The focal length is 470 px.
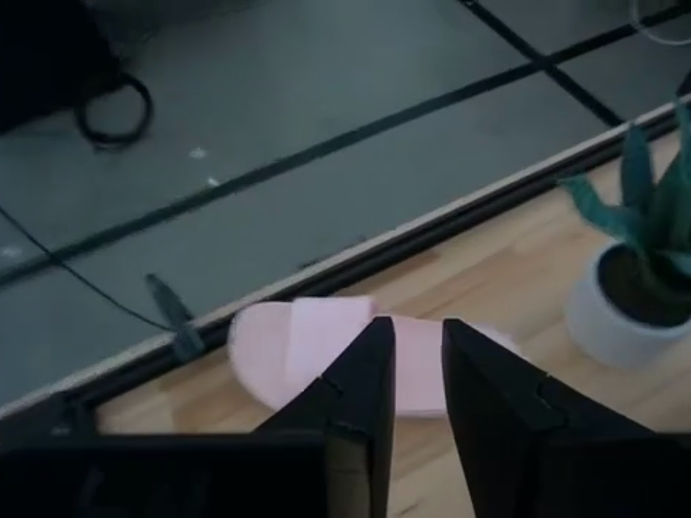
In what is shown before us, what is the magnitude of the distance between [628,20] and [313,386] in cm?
285.8

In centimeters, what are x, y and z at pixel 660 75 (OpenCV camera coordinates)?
(140.9, -82.4, 199.0)

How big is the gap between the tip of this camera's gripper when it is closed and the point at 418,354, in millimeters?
325

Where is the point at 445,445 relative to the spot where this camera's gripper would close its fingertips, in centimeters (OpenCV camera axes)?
(6.5, 13.4, 27.0)

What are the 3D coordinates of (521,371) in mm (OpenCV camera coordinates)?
(29, 19, 75)

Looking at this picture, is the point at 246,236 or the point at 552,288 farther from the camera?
the point at 246,236

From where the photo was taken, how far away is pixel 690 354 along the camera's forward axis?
396 mm

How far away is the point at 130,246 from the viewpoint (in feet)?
5.521

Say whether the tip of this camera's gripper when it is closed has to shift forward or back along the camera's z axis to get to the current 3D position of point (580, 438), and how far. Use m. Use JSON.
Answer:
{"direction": "back", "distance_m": 0.054}

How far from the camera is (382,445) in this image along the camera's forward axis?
0.071 m

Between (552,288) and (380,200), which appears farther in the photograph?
(380,200)

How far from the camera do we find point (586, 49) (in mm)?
2140

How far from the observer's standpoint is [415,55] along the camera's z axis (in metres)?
2.207

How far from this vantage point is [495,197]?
1.679 feet

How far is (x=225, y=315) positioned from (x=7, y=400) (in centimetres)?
134.2

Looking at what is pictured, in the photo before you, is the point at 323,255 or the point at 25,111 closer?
the point at 323,255

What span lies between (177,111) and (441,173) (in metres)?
1.192

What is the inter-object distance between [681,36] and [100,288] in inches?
107.93

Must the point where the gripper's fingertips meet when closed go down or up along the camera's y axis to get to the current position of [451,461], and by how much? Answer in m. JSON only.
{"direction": "down", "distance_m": 0.144}

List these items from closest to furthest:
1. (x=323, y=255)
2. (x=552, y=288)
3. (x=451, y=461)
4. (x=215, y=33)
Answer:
1. (x=451, y=461)
2. (x=552, y=288)
3. (x=323, y=255)
4. (x=215, y=33)

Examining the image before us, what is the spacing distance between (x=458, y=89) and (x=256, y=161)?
0.931m

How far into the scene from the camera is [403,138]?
1870 millimetres

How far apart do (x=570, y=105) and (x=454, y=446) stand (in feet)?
6.352

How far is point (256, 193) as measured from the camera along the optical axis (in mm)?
1769

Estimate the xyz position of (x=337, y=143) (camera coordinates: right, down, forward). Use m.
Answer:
(-0.029, -0.467, 1.893)

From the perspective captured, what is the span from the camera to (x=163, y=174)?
1871mm

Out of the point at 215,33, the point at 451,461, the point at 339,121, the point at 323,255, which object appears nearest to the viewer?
the point at 451,461
